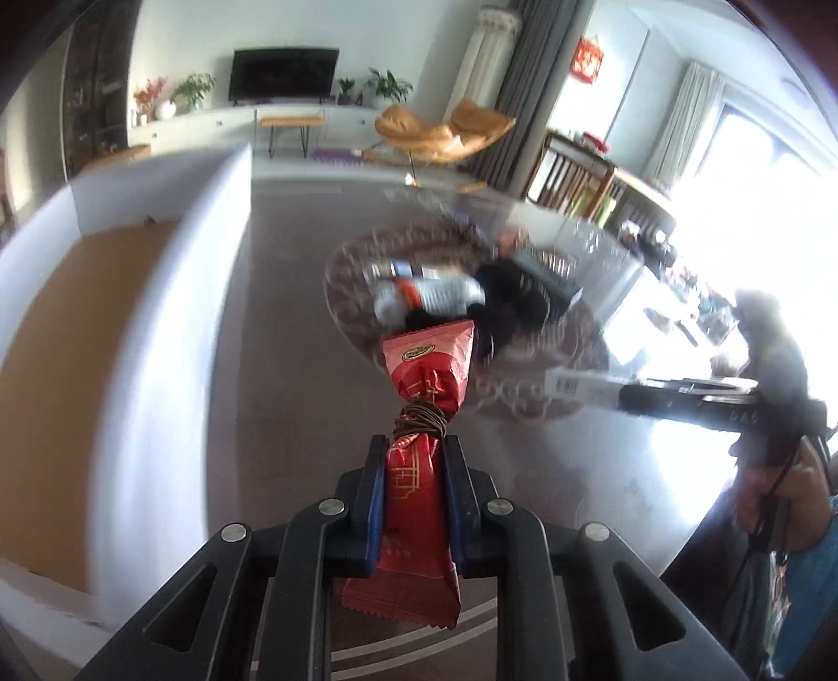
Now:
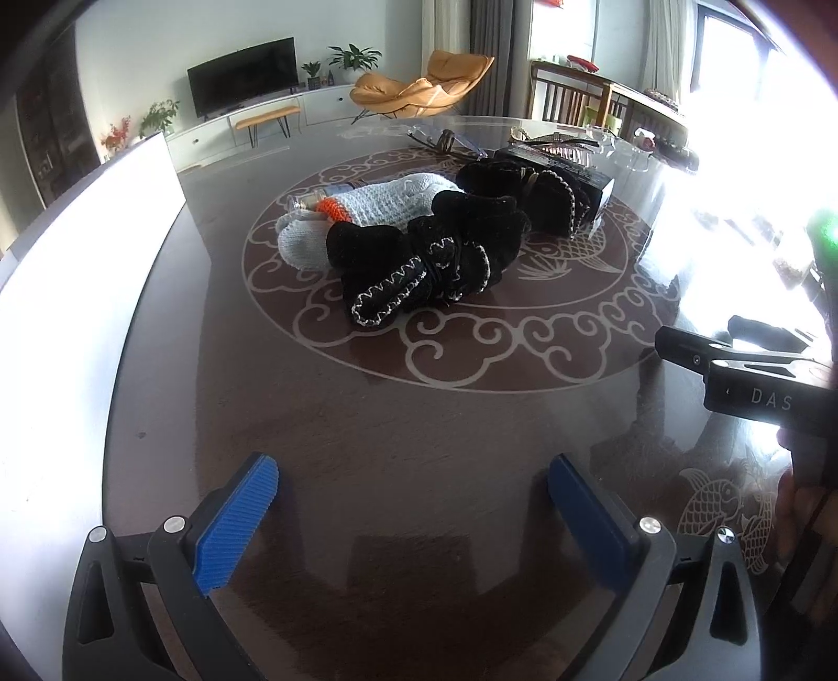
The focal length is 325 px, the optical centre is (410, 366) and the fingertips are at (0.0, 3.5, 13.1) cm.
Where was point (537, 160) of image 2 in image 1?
[533, 268]
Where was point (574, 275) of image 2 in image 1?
[537, 360]
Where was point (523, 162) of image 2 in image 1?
[523, 268]
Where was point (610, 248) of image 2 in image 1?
[565, 342]
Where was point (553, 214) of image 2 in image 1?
[535, 313]
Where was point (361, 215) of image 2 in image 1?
[427, 302]
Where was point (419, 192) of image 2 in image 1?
[461, 292]
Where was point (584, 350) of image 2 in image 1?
[534, 406]
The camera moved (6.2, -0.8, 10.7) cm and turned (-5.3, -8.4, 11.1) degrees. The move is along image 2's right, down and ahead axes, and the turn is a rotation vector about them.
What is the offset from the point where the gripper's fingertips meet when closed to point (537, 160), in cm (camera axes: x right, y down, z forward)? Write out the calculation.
Match in image 1: (533, 268)
Lens distortion: too large to triangulate
Depth: about 21.1 cm
Right of the camera: about 10.4 cm
Down from the camera: about -16.9 cm
Offset = (right, down, depth) - fingertips = (10.4, -16.9, 21.1) - (0.0, 3.5, 13.1) = (10.4, -20.4, 8.0) cm
Between the fingers? no
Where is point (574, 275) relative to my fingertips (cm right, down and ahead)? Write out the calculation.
Match in image 1: (537, 360)
Lens distortion: too large to triangulate
Depth: about 17.1 cm
Right of the camera: about 9.8 cm
Down from the camera: about -5.4 cm
Offset = (right, down, depth) - fingertips = (9.8, -5.4, 17.1) - (0.0, 3.5, 13.1) = (9.8, -8.9, 4.0) cm
Between the fingers? no
